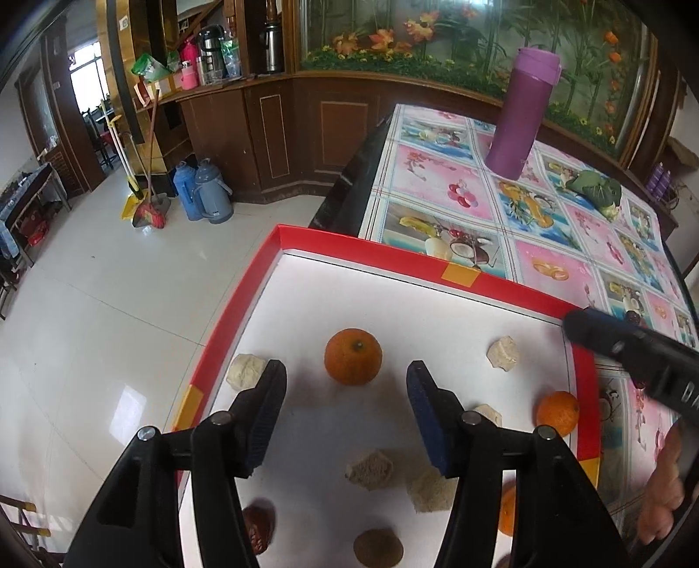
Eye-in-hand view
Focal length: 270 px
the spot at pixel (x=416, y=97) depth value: 91.3 centimeters
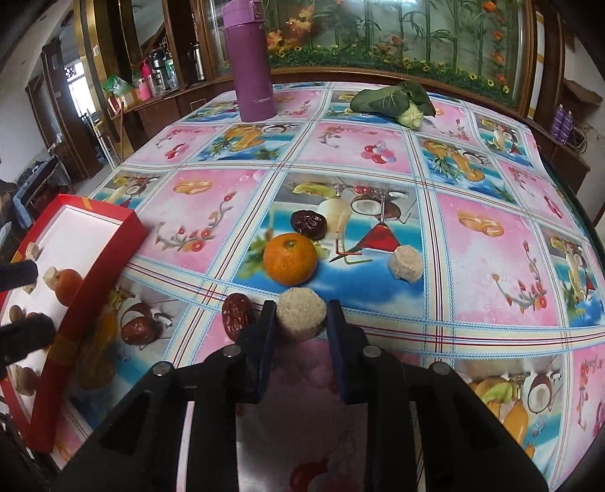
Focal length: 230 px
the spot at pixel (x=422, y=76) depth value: 79.3 centimeters
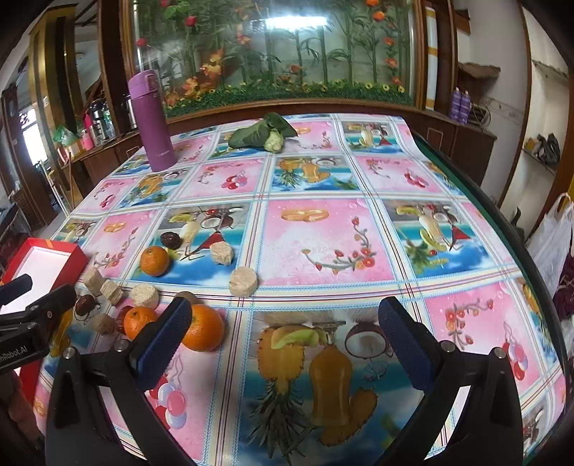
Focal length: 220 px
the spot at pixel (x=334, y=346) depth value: 14.0 centimeters
